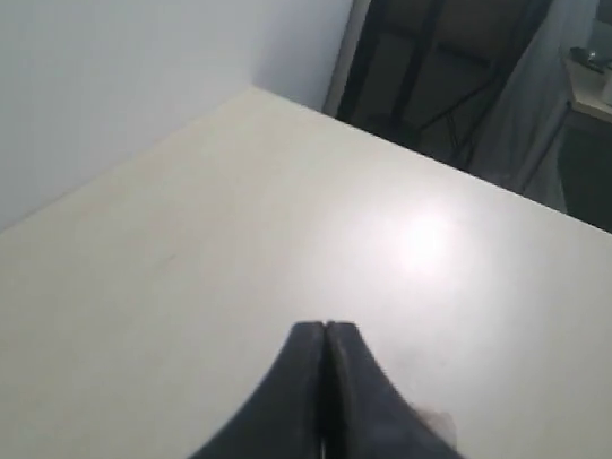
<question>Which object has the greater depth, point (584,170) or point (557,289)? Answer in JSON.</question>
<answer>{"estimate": "point (584,170)"}</answer>
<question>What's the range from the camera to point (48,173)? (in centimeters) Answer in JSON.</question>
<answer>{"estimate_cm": 55.2}</answer>
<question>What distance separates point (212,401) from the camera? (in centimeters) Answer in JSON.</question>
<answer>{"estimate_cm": 44.5}</answer>
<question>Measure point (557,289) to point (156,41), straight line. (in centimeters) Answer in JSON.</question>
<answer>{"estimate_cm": 56.6}</answer>
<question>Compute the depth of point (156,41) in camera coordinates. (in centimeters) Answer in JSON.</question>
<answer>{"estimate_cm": 62.6}</answer>
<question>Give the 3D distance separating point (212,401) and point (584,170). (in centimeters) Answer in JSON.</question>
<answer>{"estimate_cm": 227.9}</answer>
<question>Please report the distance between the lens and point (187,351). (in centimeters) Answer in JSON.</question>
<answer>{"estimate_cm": 47.7}</answer>
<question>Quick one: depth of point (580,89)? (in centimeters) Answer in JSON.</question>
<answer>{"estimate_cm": 150.3}</answer>
